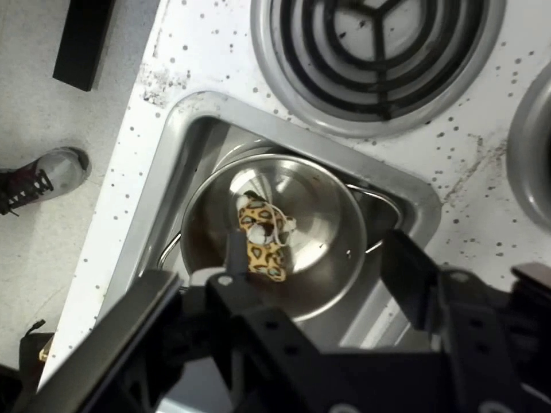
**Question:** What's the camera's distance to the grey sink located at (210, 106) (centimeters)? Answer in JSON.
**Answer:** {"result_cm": 25.1}

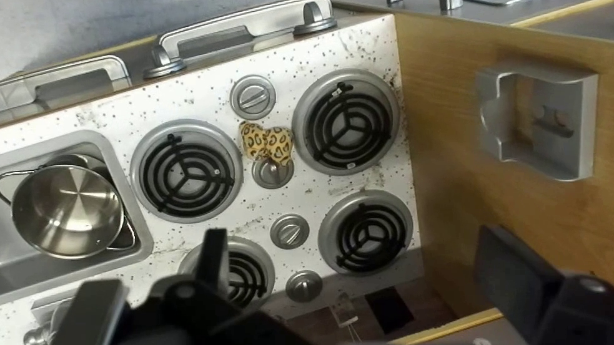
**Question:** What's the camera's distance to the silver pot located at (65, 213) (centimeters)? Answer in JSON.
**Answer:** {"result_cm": 54.0}

